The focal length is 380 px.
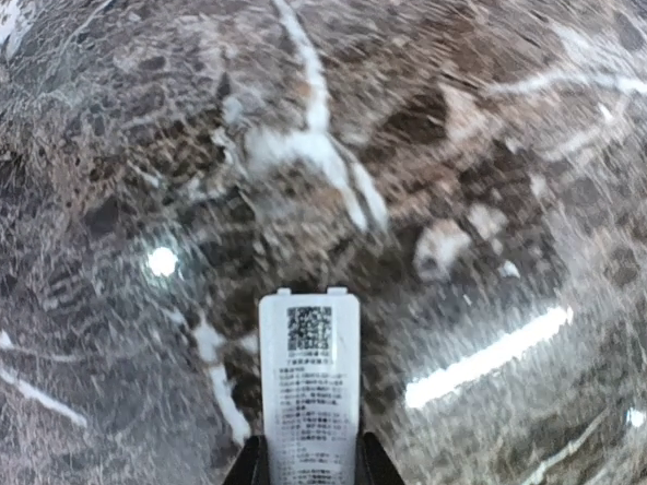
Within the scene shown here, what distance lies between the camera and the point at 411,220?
0.094 m

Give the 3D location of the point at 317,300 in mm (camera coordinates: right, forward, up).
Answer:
(-1, 86, -14)

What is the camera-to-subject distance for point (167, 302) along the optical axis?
94mm

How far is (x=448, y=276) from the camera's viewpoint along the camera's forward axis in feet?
0.314

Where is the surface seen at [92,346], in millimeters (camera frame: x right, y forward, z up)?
(-69, 94, -31)

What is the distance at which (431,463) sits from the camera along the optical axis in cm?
10.2

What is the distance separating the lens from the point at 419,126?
0.301ft

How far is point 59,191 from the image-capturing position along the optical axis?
9.0 centimetres

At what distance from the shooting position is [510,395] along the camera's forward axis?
100 millimetres

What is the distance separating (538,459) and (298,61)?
150mm

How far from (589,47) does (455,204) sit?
0.251 feet

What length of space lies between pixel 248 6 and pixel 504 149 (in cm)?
8.0

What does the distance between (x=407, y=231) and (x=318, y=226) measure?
0.023 meters

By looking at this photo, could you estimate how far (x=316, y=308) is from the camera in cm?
8.6

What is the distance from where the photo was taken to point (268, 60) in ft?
0.291

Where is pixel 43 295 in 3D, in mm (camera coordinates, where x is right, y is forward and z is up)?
(-86, 92, -16)

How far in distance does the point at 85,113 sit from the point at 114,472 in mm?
118

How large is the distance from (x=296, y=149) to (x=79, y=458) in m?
0.128
